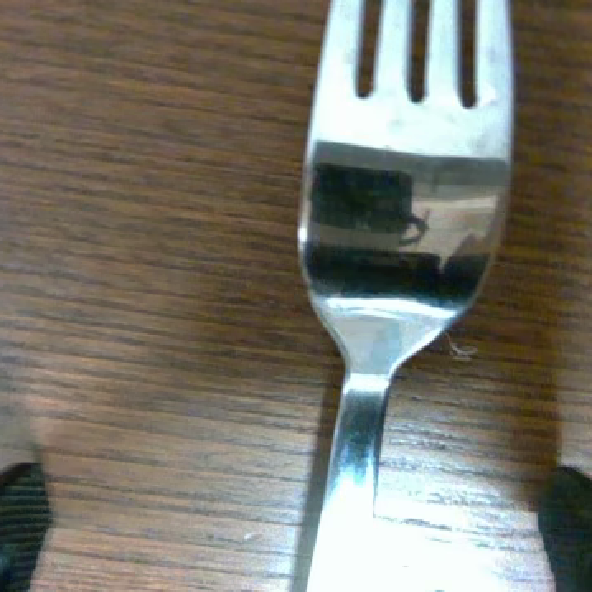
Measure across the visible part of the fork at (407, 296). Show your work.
Real size: about 2.2 cm
Edge pixels: (308, 287), (472, 302)
Size in pixels = sqrt((472 - 308)^2 + (302 - 287)^2) = 165 px
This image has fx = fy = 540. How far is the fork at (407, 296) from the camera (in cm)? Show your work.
Depth = focal length * real size / size in pixels = 540 * 2.2 / 165 = 7.2 cm
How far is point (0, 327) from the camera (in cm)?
9.0
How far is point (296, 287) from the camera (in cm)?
8.9
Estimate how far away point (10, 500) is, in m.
0.083
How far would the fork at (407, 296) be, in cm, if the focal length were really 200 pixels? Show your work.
Depth = focal length * real size / size in pixels = 200 * 2.2 / 165 = 2.7 cm
